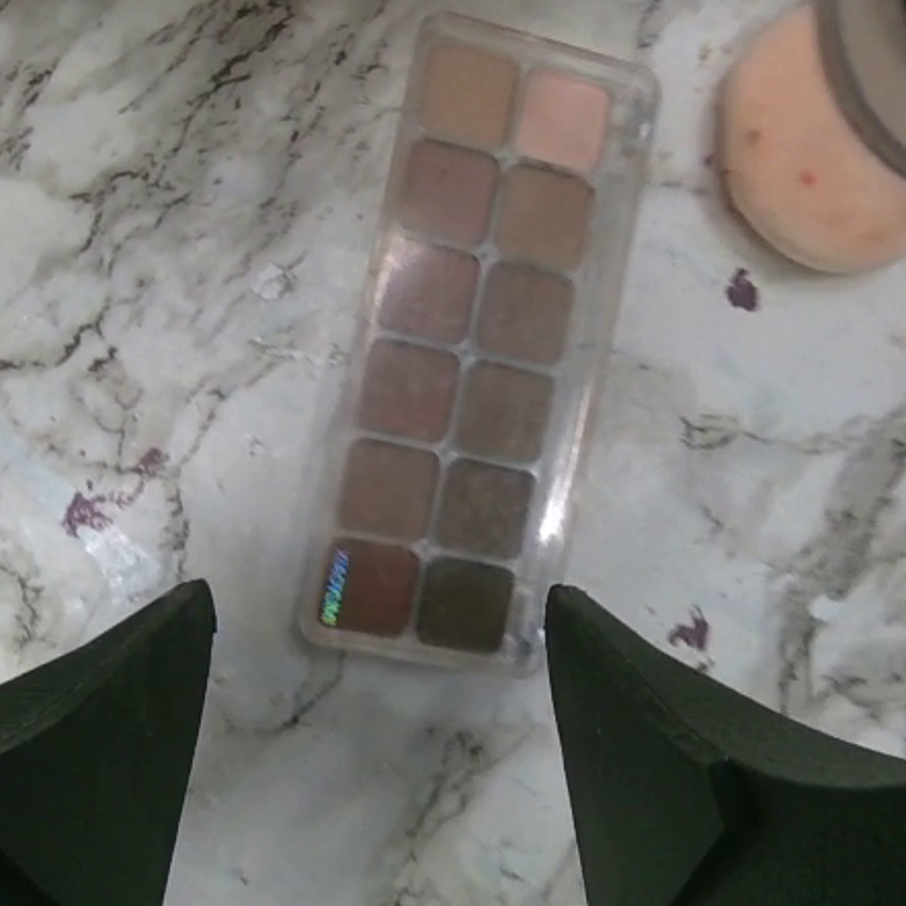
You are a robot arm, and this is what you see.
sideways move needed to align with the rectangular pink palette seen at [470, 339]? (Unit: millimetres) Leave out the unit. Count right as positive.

+19

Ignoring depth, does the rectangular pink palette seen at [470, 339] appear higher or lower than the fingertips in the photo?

higher

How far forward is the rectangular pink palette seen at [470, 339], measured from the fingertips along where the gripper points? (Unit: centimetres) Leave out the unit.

5.6

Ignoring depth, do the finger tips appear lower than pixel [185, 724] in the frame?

no

